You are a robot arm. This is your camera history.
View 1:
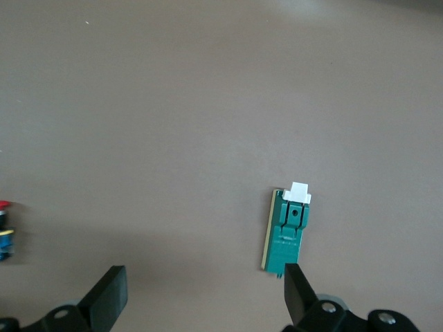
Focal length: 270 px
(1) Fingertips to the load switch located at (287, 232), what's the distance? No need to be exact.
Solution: Approximately 23 cm.
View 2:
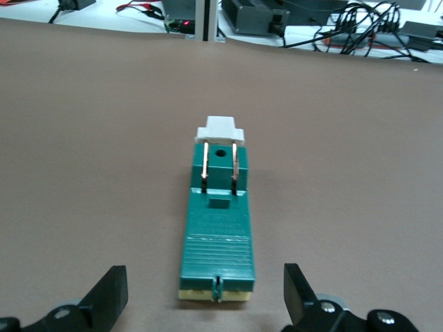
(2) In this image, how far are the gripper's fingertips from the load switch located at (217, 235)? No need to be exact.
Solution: Approximately 2 cm.
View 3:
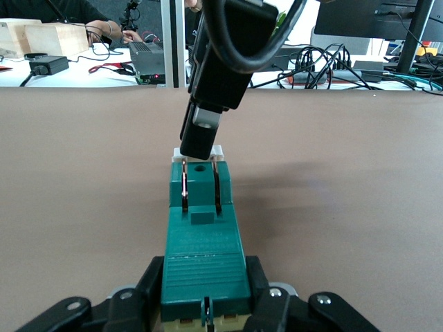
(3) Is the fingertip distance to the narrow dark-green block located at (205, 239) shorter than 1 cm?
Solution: No.
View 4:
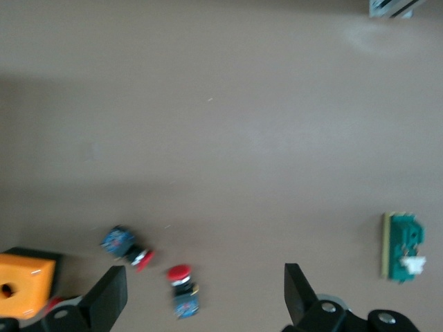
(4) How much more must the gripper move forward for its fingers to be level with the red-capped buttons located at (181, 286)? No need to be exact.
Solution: Approximately 26 cm.
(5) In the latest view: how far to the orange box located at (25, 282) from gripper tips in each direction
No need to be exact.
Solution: 27 cm to the left, 11 cm down, 20 cm forward.
